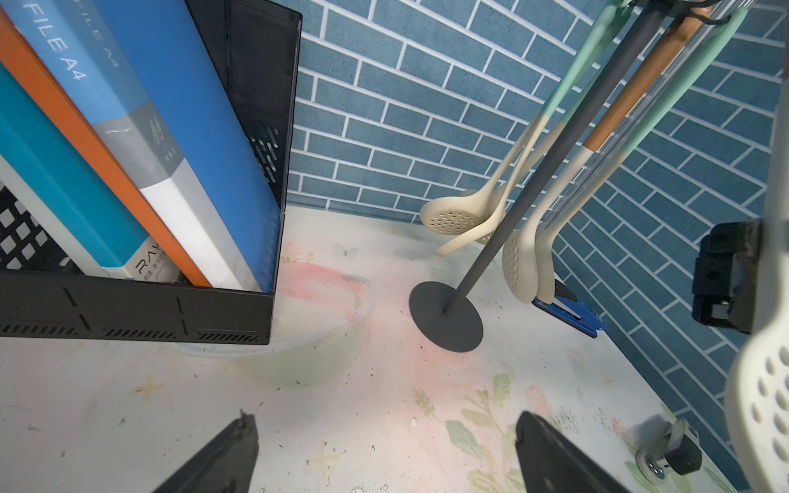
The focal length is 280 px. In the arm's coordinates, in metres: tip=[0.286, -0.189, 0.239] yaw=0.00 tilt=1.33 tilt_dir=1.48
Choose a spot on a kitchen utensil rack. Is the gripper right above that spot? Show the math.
Kitchen utensil rack: pixel (524, 200)
Spot straight below the gripper: below the picture
Error right in the picture ≈ 0.183 m
Error up in the picture ≈ 0.263 m
Picture right, in the arm's axes = (cos(yaw), sin(yaw)) = (cos(0.00), sin(0.00)) = (1.000, 0.000)
Picture up, in the arm's axes = (-sin(yaw), cos(yaw)) = (0.000, 1.000)
Move = error right × picture right + error up × picture up = 0.183 × (1.000, 0.000) + 0.263 × (0.000, 1.000) = (0.183, 0.263) m
Goal = tip + move = (0.286, -0.189) + (0.183, 0.263) = (0.469, 0.074) m
Distance to move = √(0.183² + 0.263²) = 0.320 m
Lined up (within 0.02 m)? 0.320 ≥ 0.02, so no
